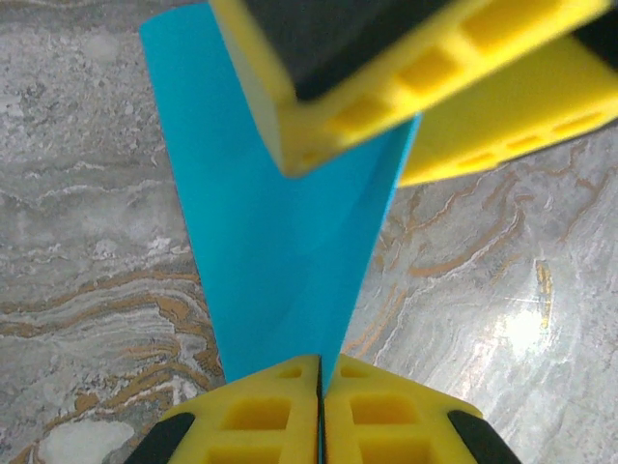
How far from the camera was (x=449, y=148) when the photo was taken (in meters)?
0.091

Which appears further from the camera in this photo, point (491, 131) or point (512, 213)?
point (512, 213)

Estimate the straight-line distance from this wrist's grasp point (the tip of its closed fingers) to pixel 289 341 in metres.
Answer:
0.018

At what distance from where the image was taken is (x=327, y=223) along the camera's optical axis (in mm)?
119

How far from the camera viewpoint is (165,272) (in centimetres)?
11.2

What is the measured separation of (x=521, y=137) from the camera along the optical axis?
83mm

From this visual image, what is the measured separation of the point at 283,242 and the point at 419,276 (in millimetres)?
47

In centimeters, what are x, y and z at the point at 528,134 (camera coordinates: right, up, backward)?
(4.7, 2.1, -8.2)

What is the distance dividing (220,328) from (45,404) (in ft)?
0.155

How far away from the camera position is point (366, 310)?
0.391 feet

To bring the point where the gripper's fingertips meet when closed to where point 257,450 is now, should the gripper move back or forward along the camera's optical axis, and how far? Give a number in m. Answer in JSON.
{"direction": "back", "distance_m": 0.036}

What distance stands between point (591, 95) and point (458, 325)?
7.6cm

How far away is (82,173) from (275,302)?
0.072 m

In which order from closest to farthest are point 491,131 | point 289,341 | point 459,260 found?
point 491,131 < point 289,341 < point 459,260

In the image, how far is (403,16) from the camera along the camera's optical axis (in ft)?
0.129

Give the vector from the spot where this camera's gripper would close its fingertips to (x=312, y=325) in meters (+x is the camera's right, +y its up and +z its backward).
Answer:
(-0.002, 0.008, -0.016)

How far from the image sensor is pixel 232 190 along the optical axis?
122 mm

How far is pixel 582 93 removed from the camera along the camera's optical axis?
0.074 m

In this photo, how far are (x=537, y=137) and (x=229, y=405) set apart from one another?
0.085 meters

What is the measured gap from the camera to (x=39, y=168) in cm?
11.5

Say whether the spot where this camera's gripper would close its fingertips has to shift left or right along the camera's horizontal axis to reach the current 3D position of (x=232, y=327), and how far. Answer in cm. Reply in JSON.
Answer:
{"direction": "left", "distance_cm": 2.5}

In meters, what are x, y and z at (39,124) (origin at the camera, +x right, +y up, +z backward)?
(-0.087, 0.034, -0.119)

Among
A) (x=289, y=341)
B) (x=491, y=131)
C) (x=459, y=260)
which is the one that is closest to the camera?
(x=491, y=131)

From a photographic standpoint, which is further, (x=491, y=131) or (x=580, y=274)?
(x=580, y=274)

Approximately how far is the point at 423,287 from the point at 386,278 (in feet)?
0.042

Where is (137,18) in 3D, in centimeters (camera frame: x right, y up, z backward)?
(-6.5, 7.8, -13.8)
